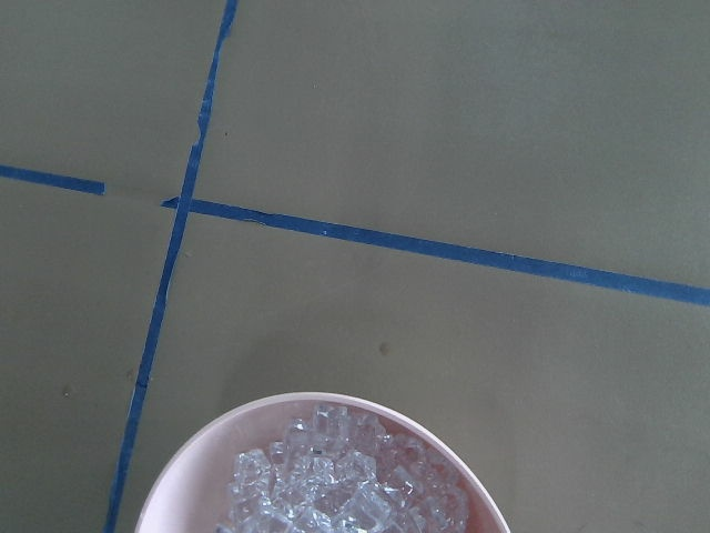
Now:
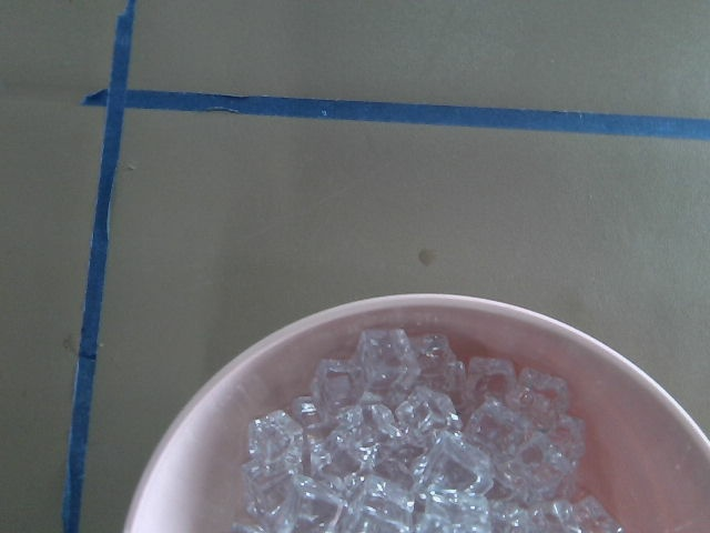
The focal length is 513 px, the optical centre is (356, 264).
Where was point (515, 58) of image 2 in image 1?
[468, 208]
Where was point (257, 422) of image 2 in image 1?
[241, 455]
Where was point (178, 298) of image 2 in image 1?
[207, 353]
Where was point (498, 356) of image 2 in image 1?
[409, 437]
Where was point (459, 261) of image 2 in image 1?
[408, 355]
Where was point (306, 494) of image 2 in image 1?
[265, 512]
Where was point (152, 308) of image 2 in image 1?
[188, 357]
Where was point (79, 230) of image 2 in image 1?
[147, 295]
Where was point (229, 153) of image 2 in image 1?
[254, 253]
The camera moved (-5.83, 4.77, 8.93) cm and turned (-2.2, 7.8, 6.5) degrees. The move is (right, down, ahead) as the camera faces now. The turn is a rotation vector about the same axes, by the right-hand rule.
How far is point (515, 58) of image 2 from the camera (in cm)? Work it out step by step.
Match in image 1: (468, 208)
Lens distortion: small
Without the rotation = (468, 208) rotated by (2.2, -7.8, -6.5) degrees = (389, 181)
Shift in x = 389 - 515 = -126 px
Pixels from centre = 389 - 356 = 33 px
Depth = (focal length * move right - pixels from centre * move ahead) / shift = (513 * (-5.83) - 33 * 8.93) / (-126) = (-2990.79 - 294.69) / (-126) = -3285.48 / (-126) = 26.1 cm
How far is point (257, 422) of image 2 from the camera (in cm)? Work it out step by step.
Match in image 1: (241, 455)
Lens distortion: small
Without the rotation = (241, 455) rotated by (2.2, -7.8, -6.5) degrees = (189, 456)
Shift in x = 189 - 257 = -68 px
Pixels from centre = 189 - 356 = -167 px
Depth = (focal length * move right - pixels from centre * move ahead) / shift = (513 * (-5.83) - (-167) * 8.93) / (-68) = (-2990.79 - (-1491.31)) / (-68) = -1499.48 / (-68) = 22.1 cm
